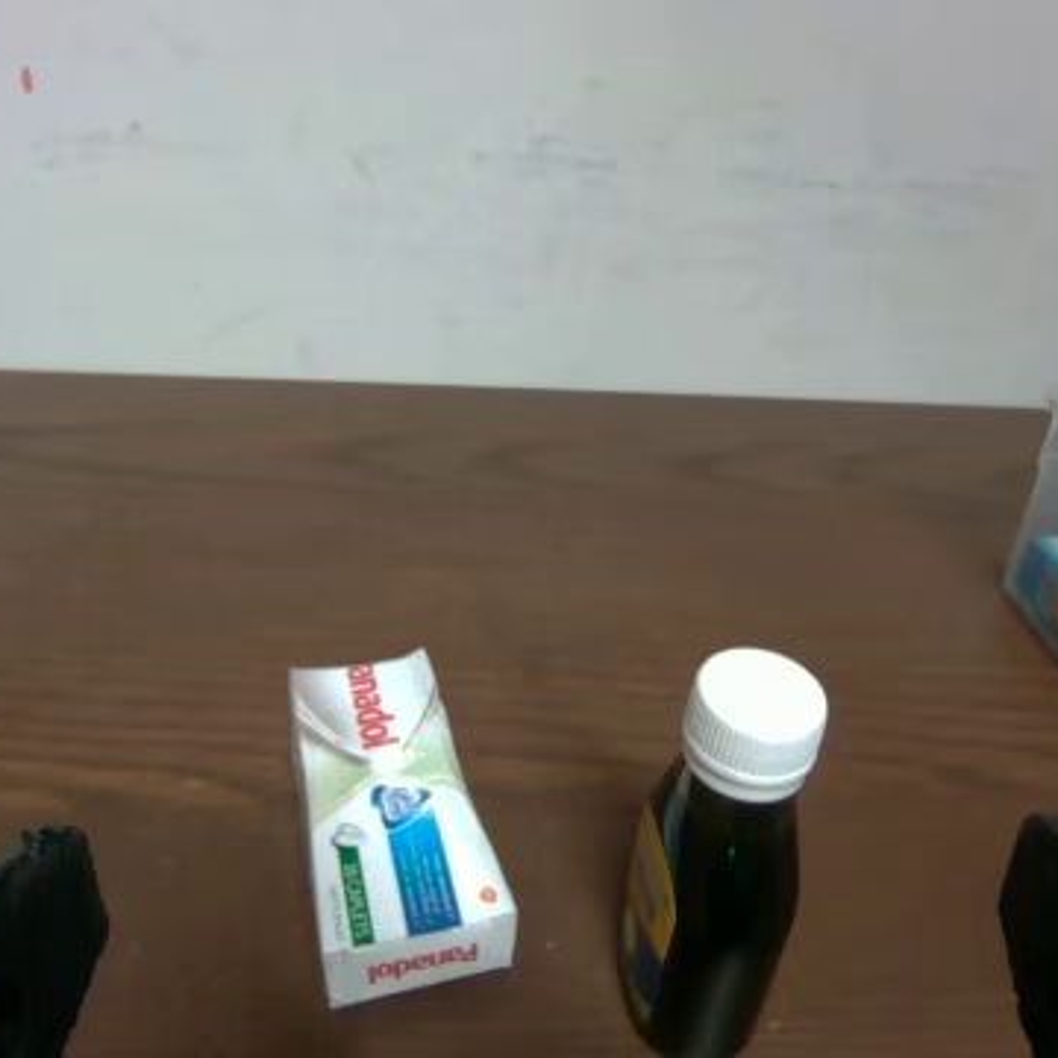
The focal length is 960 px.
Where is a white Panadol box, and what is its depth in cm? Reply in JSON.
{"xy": [415, 909], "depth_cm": 24.8}
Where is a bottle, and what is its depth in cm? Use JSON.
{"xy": [709, 909], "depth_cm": 22.1}
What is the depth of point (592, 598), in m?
0.430
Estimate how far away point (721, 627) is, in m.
0.417
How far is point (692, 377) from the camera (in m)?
0.625
